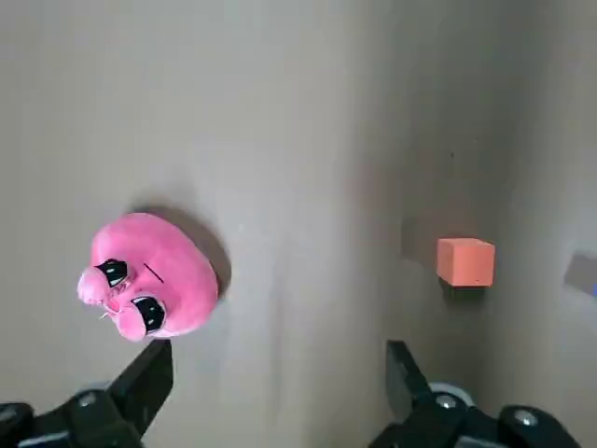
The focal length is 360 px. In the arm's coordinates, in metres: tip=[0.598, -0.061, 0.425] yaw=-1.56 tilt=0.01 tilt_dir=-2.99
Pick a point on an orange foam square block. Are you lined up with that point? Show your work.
Orange foam square block: pixel (465, 259)
Where the gripper would land: (299, 224)
Gap right in the picture ≈ 0.243 m
Gap up in the picture ≈ -0.044 m
Picture right, in the arm's axes = (cos(yaw), sin(yaw)) = (cos(-1.56), sin(-1.56)) = (0.011, -1.000)
Picture up, in the arm's axes = (-sin(yaw), cos(yaw)) = (1.000, 0.011)
Move = gap right · picture right + gap up · picture up = 0.243 · (0.011, -1.000) + (-0.044) · (1.000, 0.011) = (-0.041, -0.243) m
New position = tip + move = (0.598, -0.061) + (-0.041, -0.243) = (0.557, -0.304) m
Length of the move = √((-0.041)² + (-0.243)²) = 0.246 m
Lined up (within 0.02 m)? 0.246 ≥ 0.02, so no
